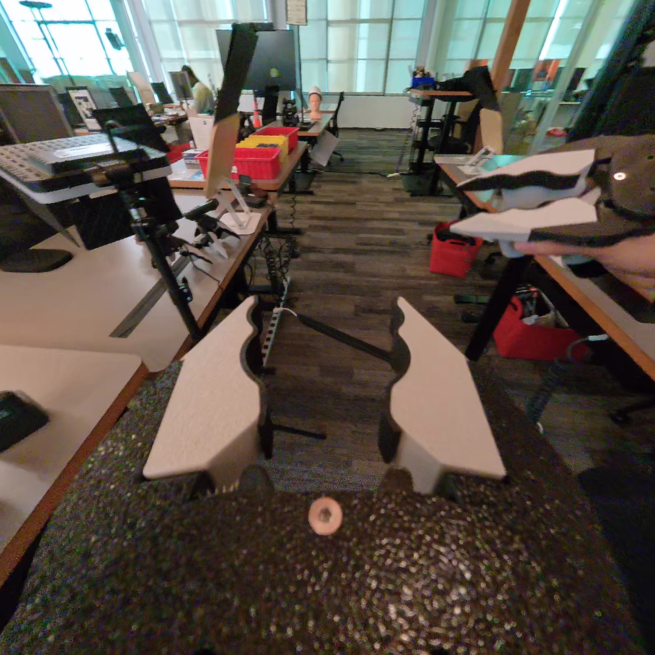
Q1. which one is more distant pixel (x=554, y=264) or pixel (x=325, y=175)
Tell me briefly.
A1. Farther: pixel (x=325, y=175)

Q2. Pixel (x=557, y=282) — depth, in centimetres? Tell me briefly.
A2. Roughly 89.3cm.

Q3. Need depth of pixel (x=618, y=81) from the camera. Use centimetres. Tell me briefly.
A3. I'd say 48.4cm.

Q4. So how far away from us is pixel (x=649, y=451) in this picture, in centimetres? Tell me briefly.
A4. Close to 117.8cm.

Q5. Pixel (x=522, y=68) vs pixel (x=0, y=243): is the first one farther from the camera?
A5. Yes.

